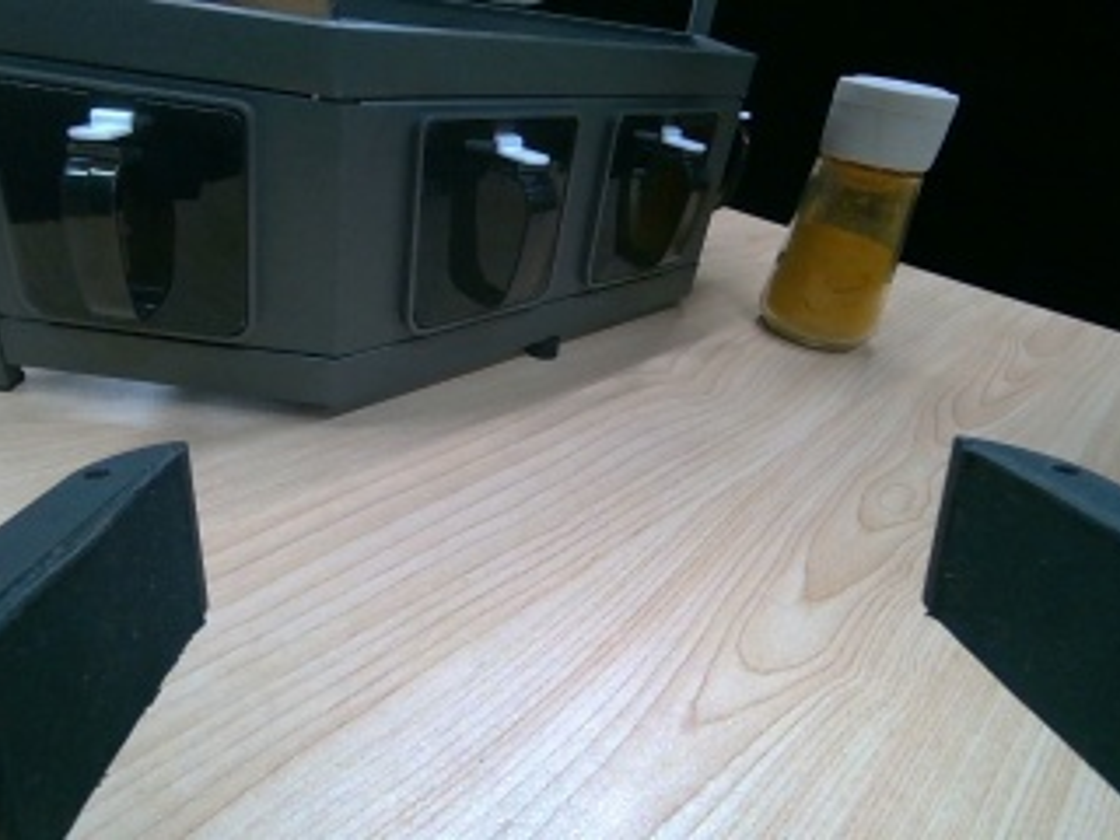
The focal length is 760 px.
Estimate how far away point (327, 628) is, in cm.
19.8
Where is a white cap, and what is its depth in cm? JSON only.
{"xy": [887, 124], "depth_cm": 37.0}
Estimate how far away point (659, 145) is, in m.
0.360
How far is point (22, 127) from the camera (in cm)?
25.5
